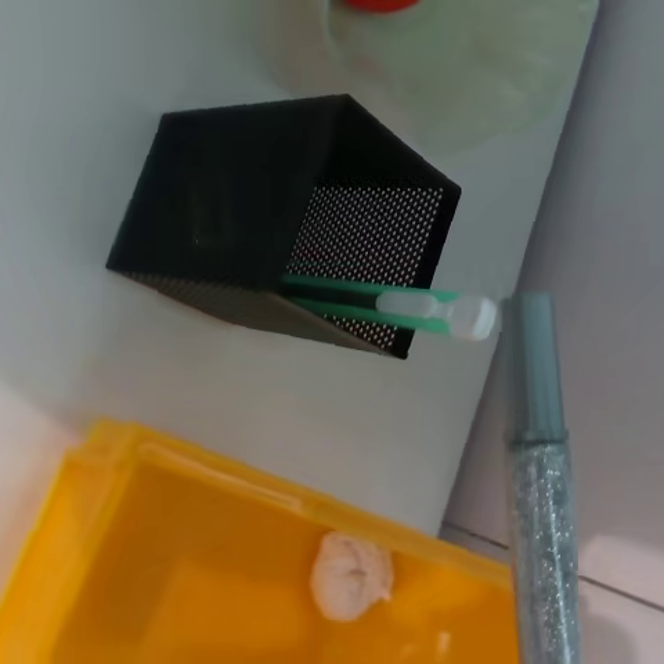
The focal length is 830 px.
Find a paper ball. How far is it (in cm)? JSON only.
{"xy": [352, 576], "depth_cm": 42.8}
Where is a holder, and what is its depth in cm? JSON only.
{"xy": [266, 220], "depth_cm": 27.8}
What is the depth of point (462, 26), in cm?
46.0
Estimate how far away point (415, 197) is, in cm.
33.5
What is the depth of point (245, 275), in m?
0.276
